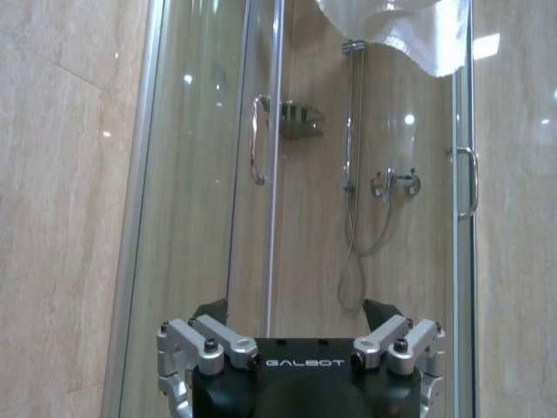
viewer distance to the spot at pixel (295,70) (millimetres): 1600
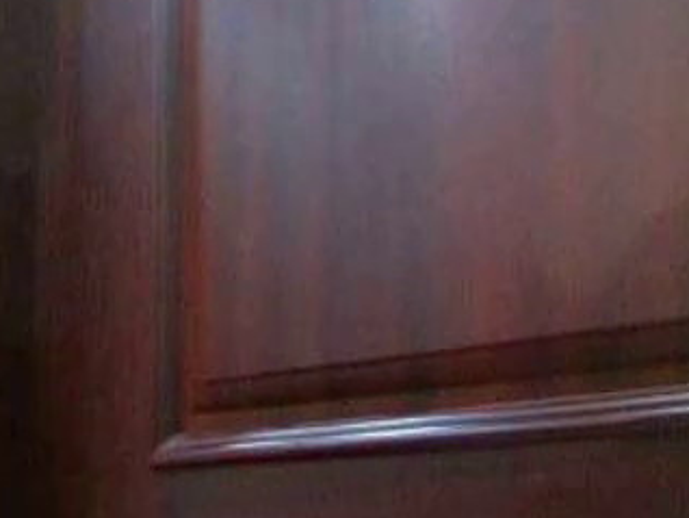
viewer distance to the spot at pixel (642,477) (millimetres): 381
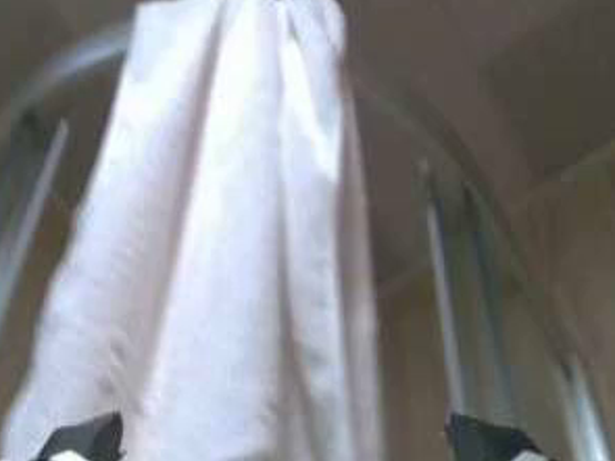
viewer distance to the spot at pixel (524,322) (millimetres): 1131
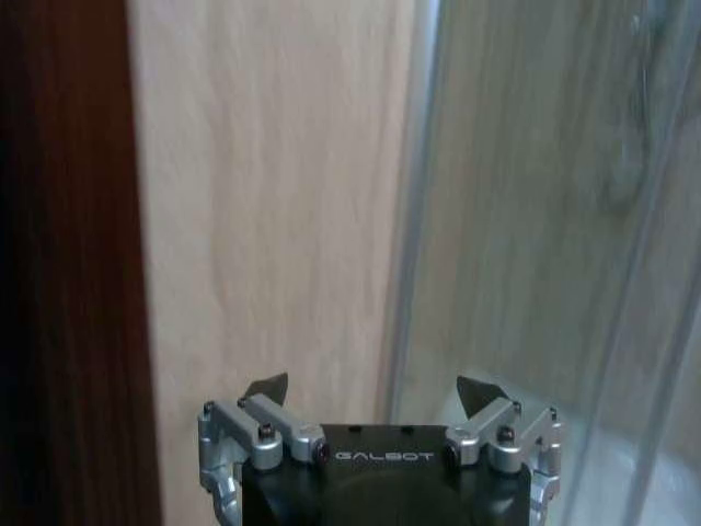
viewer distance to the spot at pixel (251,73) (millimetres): 336
